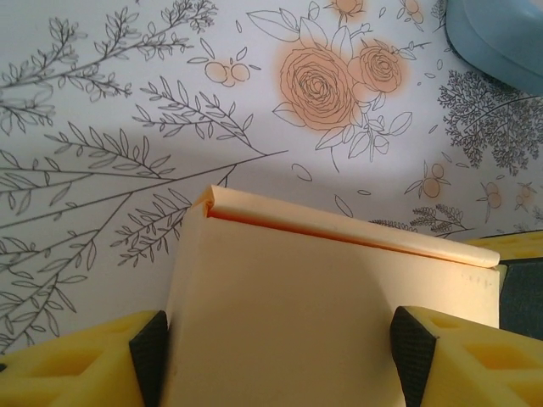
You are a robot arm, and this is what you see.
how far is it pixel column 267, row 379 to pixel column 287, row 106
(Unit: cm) About 10.9 centimeters apart.
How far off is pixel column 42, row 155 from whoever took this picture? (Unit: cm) Looks like 10.7 centimeters.
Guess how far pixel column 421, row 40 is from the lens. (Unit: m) It's about 0.187 meters away.
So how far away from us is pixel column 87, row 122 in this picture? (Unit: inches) It's 4.5 inches away.
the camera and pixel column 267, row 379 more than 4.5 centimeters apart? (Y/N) Y
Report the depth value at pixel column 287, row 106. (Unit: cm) Looks like 14.6 centimeters.
